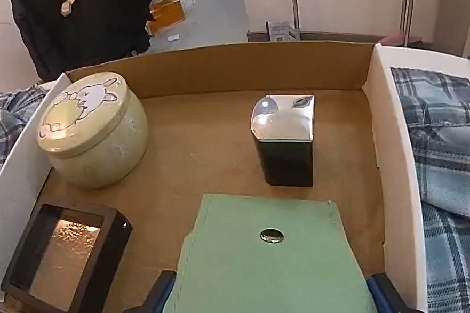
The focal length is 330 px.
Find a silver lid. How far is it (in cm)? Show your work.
Location: (285, 119)
Endpoints: (251, 118), (313, 118)
Apparent span = 313 - 251 = 62 px
Actual span ~ 3.0 cm
Distance from the camera = focal length * actual span / apparent span = 330 * 3.0 / 62 = 16.0 cm
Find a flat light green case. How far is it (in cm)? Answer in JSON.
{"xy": [272, 279], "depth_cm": 11.2}
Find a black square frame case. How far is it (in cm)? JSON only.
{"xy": [67, 263], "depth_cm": 15.9}
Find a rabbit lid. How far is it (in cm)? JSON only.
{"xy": [92, 127], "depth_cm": 16.4}
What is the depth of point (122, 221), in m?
0.167
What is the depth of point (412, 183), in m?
0.126
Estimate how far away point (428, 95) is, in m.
0.206
